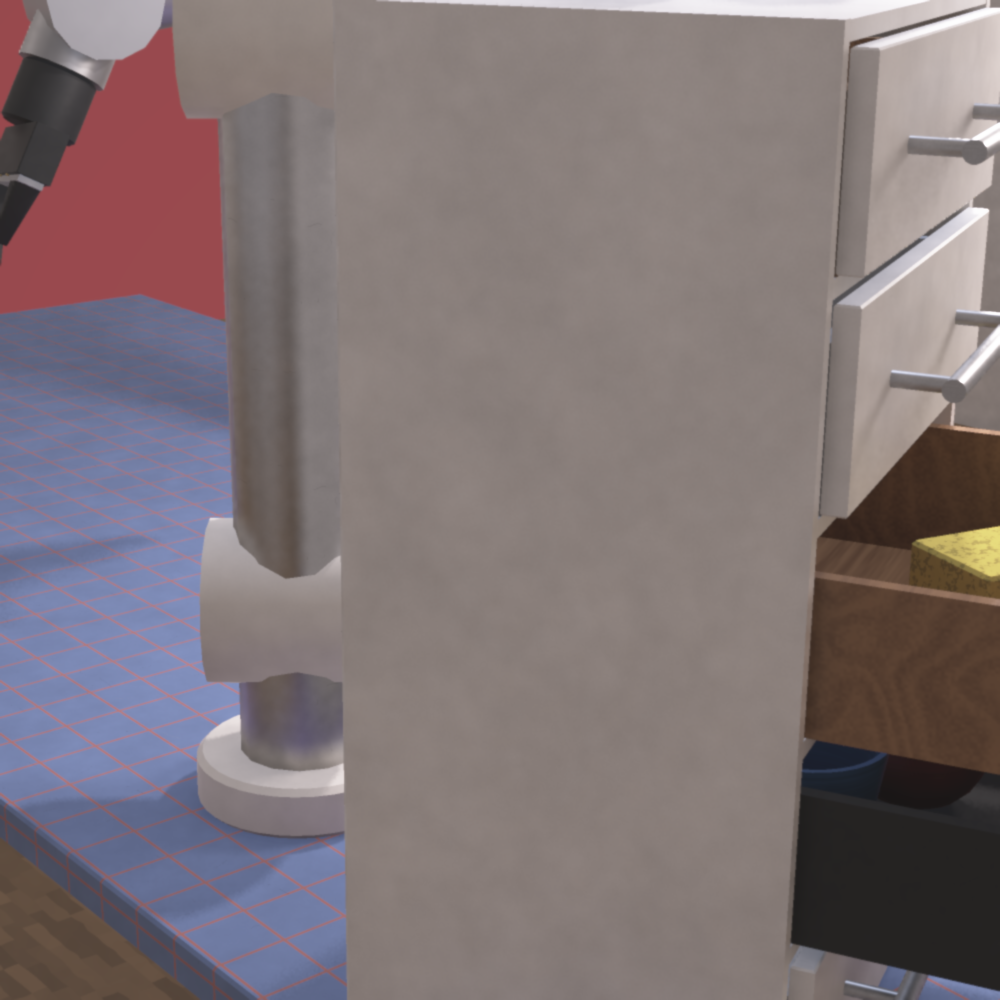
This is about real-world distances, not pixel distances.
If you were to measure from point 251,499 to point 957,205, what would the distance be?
470mm

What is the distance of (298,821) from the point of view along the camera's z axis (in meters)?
1.226

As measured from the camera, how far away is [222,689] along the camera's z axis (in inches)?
57.35

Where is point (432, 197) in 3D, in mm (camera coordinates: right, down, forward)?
(-30, -133, 855)

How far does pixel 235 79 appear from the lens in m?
1.092

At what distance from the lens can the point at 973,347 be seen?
1.059 metres

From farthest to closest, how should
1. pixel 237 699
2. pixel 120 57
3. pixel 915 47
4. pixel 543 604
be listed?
pixel 120 57 > pixel 237 699 > pixel 543 604 > pixel 915 47

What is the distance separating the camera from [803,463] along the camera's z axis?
81.8 centimetres

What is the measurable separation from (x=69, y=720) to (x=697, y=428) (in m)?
0.717

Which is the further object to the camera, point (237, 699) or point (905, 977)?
point (237, 699)

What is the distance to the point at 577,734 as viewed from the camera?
2.955 feet

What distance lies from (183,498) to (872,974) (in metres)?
1.032

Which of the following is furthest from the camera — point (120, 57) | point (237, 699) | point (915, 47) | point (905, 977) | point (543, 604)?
point (120, 57)

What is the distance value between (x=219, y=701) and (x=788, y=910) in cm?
65.0

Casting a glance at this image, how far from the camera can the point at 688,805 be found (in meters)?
0.887

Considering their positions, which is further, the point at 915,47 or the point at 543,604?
the point at 543,604

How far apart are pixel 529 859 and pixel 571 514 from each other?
0.584 ft

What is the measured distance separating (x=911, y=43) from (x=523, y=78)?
0.165m

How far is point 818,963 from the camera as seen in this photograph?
90.7cm

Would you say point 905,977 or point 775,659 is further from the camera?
point 905,977

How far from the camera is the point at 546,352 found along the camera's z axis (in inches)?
33.58

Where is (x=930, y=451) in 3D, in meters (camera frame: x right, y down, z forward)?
(0.241, -0.027, 1.085)

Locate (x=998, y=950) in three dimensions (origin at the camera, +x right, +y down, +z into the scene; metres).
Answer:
(0.221, 0.200, 0.860)
